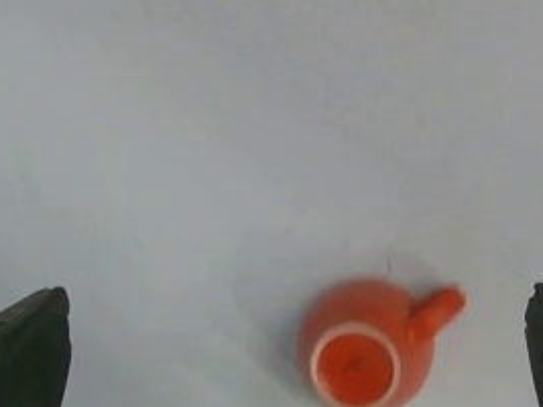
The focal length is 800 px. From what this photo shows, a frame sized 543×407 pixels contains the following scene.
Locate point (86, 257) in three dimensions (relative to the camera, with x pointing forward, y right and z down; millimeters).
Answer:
(413, -95, 28)

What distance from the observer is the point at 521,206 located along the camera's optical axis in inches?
14.39

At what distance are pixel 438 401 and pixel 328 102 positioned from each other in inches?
6.02

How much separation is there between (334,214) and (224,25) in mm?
108

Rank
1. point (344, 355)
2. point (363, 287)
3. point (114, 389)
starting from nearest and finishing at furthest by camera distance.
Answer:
1. point (344, 355)
2. point (363, 287)
3. point (114, 389)

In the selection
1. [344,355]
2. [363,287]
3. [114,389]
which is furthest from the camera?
[114,389]

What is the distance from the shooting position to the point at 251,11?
39.1cm

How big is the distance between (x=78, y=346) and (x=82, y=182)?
3.36 inches

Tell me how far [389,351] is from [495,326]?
71 mm

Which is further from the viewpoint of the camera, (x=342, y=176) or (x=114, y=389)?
(x=114, y=389)

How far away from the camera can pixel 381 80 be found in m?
0.378

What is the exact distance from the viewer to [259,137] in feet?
1.286

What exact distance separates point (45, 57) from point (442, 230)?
22.0cm

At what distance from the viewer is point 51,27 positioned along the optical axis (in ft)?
1.360

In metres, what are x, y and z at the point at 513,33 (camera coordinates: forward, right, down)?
(0.364, 0.113, -0.079)

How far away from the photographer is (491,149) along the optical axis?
368 millimetres

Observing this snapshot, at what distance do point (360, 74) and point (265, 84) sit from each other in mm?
47

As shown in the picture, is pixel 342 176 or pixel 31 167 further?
pixel 31 167

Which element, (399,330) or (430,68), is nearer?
(399,330)

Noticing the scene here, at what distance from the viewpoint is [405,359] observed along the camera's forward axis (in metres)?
0.331

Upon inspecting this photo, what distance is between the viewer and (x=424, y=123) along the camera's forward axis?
0.374 meters

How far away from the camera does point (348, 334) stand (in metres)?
0.331

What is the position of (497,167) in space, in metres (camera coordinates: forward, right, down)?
(0.368, 0.106, -0.017)
